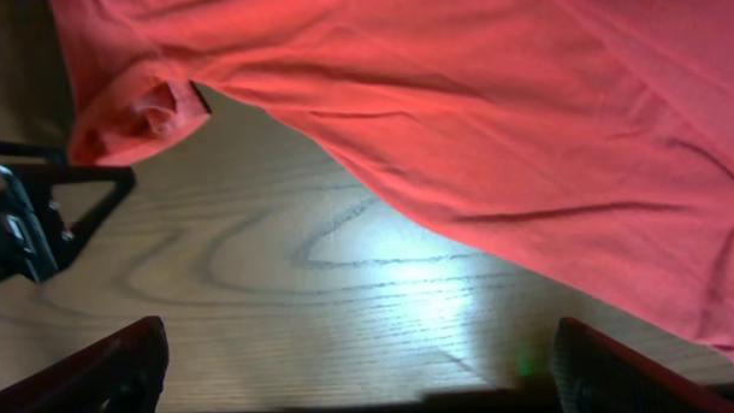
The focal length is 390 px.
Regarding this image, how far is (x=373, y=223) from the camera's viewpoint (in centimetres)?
30.2

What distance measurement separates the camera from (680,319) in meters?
0.282

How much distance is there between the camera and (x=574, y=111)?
25.1 centimetres

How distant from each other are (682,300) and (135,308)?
0.463m

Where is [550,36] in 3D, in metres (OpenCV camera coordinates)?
(0.112, -0.104, 0.239)

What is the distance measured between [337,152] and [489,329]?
0.184 meters

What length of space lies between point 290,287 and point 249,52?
19.0 centimetres

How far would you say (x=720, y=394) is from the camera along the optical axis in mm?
294

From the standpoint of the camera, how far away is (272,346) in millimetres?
360

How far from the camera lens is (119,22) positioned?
0.286 m

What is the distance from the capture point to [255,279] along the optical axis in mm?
340

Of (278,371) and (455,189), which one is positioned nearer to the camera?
(455,189)

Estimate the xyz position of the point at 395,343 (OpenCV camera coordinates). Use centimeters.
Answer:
(2.4, 11.7, 33.4)

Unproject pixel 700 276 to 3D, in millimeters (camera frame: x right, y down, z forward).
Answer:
(228, 48, 270)

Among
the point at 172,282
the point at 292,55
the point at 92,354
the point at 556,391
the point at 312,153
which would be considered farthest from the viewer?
the point at 172,282

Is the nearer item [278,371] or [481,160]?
[481,160]

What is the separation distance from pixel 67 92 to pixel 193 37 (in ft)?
0.428

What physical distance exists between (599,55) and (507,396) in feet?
0.883

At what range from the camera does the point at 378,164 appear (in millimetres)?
285

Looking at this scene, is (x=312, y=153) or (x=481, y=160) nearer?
(x=481, y=160)

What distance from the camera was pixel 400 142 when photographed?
0.277 m

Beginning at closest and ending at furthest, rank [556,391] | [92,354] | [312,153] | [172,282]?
1. [92,354]
2. [312,153]
3. [556,391]
4. [172,282]

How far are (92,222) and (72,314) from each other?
0.224m
